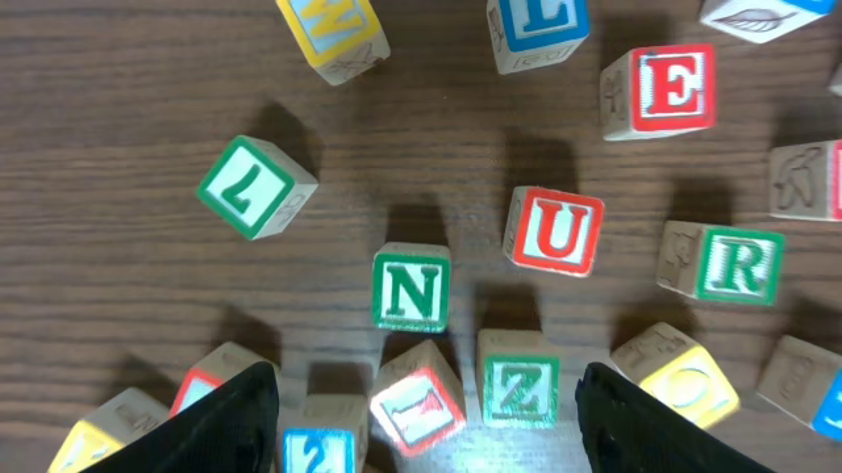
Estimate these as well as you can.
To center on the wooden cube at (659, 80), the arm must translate right.
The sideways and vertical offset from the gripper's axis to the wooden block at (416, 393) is 0.002 m left and 0.058 m down.
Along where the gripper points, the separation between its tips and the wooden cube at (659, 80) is 0.092 m.
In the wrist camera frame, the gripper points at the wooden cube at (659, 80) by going up.
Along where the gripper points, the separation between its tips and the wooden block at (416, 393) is 0.054 m.
